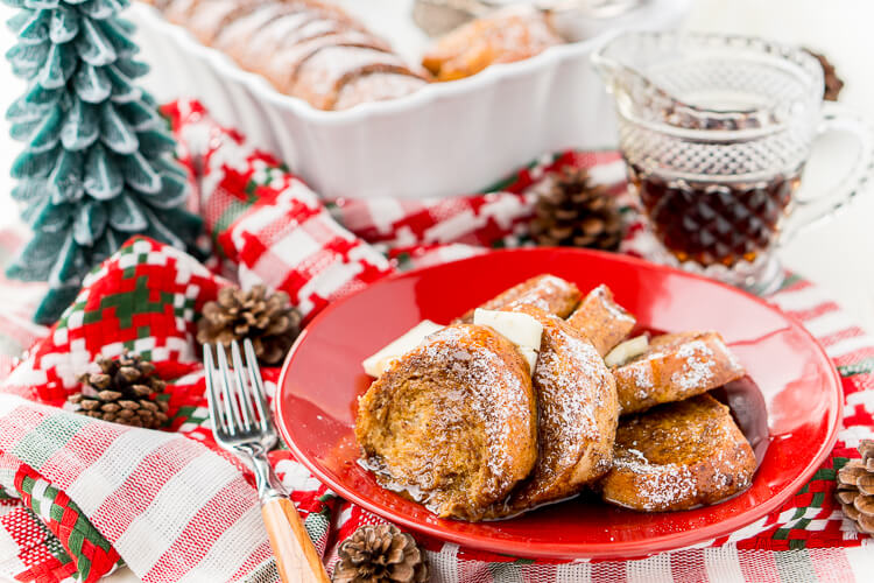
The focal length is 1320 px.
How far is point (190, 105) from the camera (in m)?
0.861
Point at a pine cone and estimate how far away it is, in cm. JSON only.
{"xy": [251, 322], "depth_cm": 68.1}
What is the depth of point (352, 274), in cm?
72.1
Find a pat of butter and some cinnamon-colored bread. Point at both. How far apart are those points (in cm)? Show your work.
Pat of butter: pixel (399, 348), depth ≈ 60.5 cm
Cinnamon-colored bread: pixel (566, 418), depth ≈ 53.4 cm
Difference in the image plane ≈ 7.4 cm
Depth difference = 60.5 − 53.4 = 7.1 cm
Distance = √(difference in the image plane² + depth difference²) = √(7.4² + 7.1²) = 10.3 cm
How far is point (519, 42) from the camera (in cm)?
83.4
